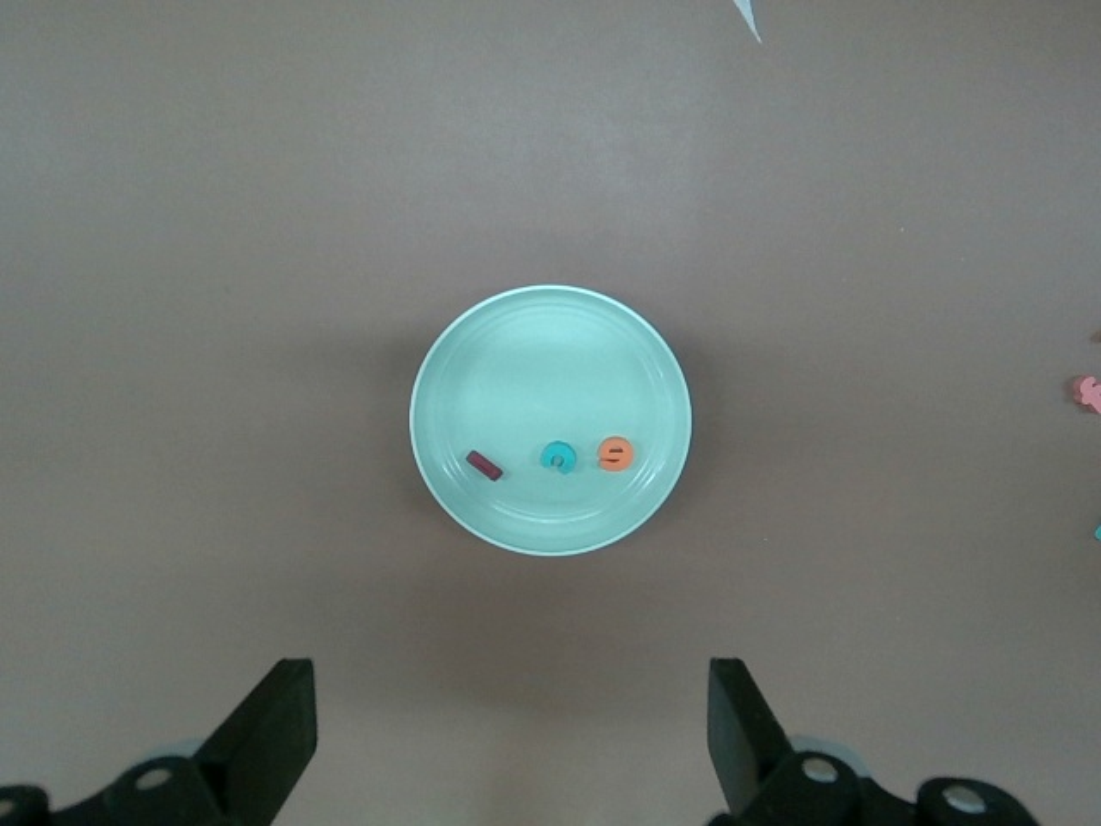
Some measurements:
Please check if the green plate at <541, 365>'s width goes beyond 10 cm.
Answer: Yes
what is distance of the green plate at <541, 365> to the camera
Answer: 47.8 cm
